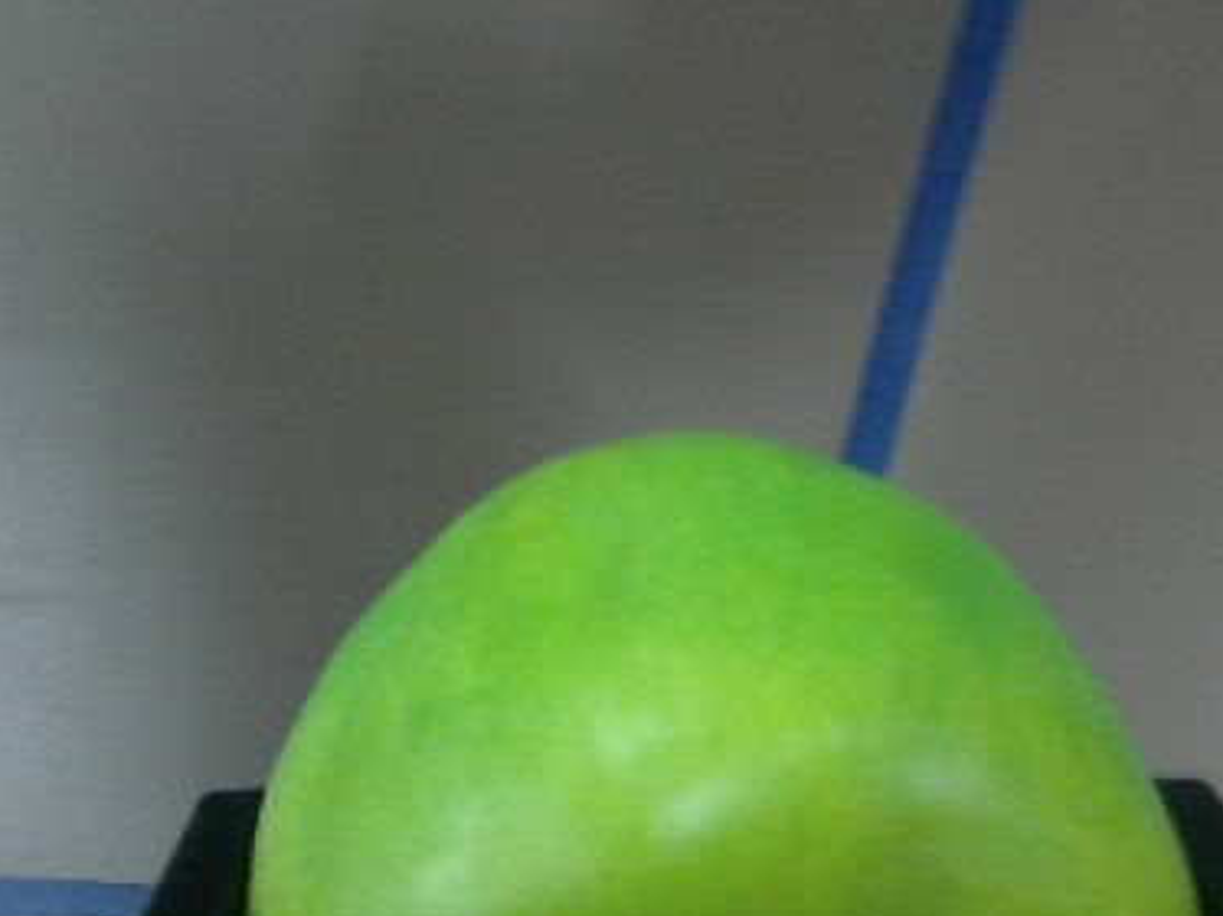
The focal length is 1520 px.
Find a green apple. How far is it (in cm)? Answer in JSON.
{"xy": [704, 763], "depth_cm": 13.9}
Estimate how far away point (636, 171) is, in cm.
24.8
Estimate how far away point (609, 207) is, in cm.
24.9
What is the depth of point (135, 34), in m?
0.231
